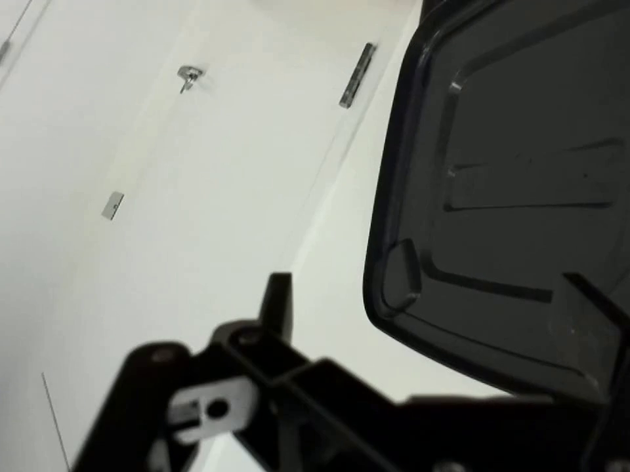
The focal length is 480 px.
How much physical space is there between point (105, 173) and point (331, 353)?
5.993ft

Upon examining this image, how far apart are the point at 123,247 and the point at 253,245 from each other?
86.1cm

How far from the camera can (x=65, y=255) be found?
2141 millimetres

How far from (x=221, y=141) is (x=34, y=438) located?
118.8 cm

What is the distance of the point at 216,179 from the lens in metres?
1.340

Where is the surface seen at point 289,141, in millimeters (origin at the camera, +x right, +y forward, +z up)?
(-59, 1101, 215)

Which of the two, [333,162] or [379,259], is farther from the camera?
[333,162]

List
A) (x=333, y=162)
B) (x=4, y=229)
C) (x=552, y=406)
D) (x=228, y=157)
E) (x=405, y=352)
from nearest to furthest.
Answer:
(x=552, y=406), (x=405, y=352), (x=333, y=162), (x=228, y=157), (x=4, y=229)

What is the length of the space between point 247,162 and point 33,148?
1.330m

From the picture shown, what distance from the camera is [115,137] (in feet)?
7.235

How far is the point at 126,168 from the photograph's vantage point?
6.793 feet

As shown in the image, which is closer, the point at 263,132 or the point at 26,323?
the point at 263,132

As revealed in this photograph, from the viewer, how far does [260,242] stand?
1023mm

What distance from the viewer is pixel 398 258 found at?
665 millimetres

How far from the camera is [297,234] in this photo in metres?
0.922

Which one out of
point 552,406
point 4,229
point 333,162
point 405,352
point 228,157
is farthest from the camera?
point 4,229

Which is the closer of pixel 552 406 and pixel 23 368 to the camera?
pixel 552 406

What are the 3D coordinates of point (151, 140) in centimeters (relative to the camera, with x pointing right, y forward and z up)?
(-65.7, 195.6, 38.4)

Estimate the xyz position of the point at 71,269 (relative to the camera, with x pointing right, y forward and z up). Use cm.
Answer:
(-106.2, 213.8, -14.8)

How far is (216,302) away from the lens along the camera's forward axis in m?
1.074

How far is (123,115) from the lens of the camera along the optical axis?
7.269 ft

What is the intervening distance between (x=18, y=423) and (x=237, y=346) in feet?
7.008

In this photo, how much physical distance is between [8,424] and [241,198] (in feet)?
4.965
